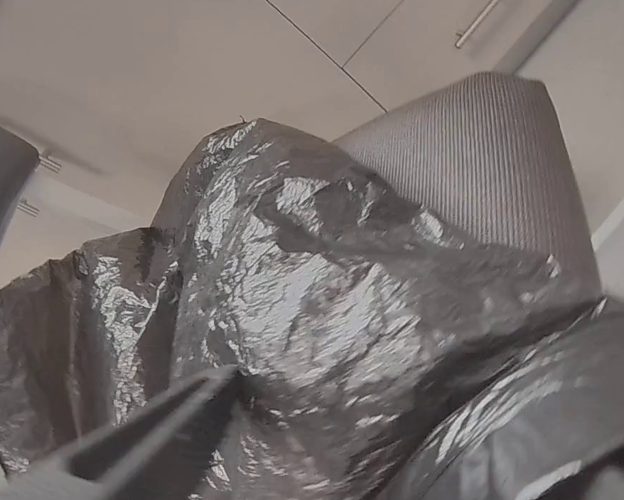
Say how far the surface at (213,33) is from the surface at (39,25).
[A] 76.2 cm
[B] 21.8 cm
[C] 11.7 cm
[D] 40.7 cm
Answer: B
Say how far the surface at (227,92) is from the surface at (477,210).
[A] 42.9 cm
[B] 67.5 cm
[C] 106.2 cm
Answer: A
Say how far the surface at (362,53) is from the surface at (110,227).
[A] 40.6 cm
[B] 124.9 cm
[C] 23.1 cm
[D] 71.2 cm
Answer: A
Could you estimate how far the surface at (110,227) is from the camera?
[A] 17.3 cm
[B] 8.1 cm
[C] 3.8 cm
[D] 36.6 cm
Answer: D
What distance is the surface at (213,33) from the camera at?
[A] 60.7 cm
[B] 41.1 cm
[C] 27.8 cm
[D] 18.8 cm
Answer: B
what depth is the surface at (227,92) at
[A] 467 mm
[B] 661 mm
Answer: A
